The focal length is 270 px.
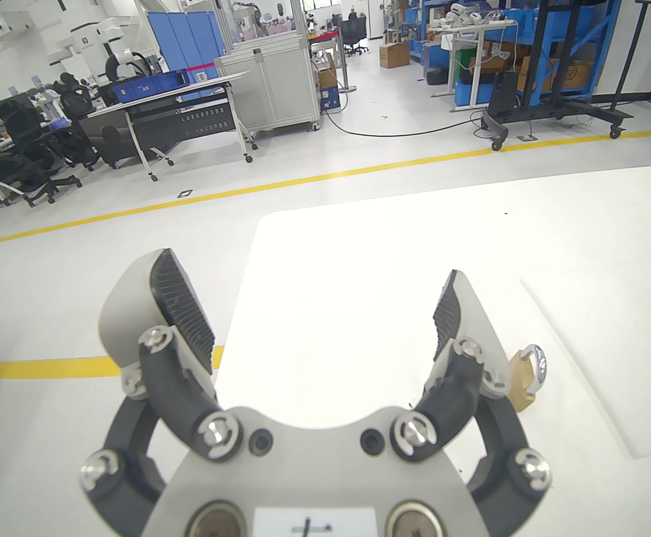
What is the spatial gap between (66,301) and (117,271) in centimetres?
32.6

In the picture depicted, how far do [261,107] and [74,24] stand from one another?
399.7cm

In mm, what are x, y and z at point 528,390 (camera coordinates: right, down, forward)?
(166, 100, 212)

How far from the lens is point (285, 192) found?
6.727 ft

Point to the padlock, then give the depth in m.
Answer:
(525, 378), 0.220 m

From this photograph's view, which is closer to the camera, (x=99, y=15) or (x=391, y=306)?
(x=391, y=306)

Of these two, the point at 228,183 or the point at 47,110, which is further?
the point at 47,110

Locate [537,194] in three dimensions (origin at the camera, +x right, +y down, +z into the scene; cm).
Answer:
(35.3, -12.3, 42.3)

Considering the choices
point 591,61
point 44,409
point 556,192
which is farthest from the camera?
point 591,61

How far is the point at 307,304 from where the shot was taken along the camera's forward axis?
0.348 meters

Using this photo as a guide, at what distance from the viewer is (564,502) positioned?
7.26 inches

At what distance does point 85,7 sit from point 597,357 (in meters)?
6.866

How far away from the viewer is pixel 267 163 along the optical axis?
8.228 ft

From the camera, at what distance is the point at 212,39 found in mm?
4641

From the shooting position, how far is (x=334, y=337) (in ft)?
1.017

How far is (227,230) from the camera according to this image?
1.791 m

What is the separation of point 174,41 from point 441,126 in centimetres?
484.8

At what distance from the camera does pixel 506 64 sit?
2.478 m
